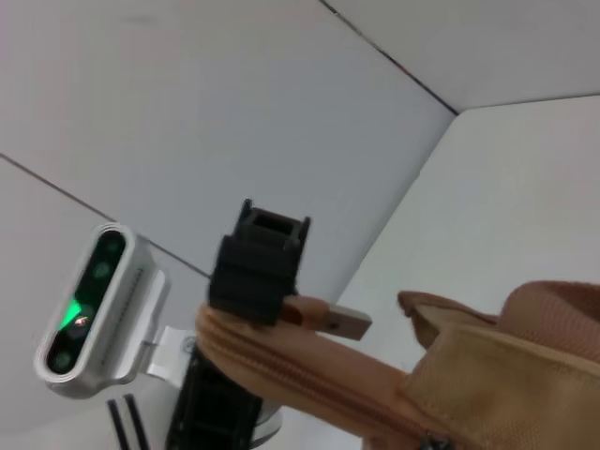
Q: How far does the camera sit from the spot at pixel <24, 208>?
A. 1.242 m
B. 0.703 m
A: B
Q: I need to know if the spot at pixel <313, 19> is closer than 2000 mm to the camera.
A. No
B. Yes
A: B
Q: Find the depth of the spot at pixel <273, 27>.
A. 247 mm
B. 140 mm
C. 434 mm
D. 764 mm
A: D
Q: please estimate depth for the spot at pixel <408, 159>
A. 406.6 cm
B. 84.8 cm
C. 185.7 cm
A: B
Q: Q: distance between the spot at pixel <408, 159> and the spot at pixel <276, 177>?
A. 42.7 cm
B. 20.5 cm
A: B
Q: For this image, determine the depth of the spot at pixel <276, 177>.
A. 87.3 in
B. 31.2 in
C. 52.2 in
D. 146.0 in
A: B
